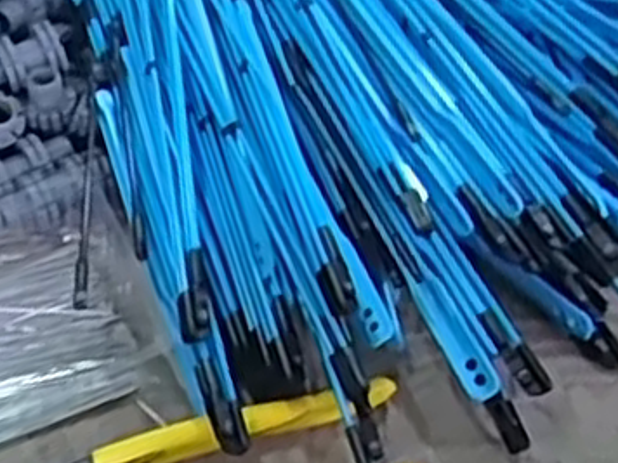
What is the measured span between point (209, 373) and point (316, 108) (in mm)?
115

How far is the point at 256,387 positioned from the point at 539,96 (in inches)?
6.07

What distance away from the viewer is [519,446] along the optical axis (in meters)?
0.385

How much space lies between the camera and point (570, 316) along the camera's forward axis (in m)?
0.416

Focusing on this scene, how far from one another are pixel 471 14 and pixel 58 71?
170mm

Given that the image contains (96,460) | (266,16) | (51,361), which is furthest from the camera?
(266,16)

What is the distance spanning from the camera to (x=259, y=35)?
1.482 feet

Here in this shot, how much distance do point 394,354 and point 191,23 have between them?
15.6 cm

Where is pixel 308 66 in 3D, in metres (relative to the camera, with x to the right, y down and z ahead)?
(0.000, -0.066, 0.443)

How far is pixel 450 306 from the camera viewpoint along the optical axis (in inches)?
15.69

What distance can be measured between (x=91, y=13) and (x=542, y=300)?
0.742ft

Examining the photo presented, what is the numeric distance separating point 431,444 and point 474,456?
0.015 m

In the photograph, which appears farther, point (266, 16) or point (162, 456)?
point (266, 16)

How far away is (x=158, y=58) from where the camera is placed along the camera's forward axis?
447 millimetres

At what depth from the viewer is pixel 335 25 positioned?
17.74 inches

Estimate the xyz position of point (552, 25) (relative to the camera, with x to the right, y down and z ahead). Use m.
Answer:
(0.096, -0.081, 0.439)

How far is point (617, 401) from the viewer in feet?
1.348

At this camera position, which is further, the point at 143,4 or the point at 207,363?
the point at 143,4

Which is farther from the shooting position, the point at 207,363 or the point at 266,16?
the point at 266,16

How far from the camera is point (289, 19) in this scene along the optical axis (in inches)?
17.79

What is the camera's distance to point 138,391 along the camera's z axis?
404mm

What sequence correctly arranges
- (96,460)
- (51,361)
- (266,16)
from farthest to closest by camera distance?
(266,16) > (51,361) > (96,460)

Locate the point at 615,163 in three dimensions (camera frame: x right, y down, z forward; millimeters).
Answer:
(115, -26, 424)
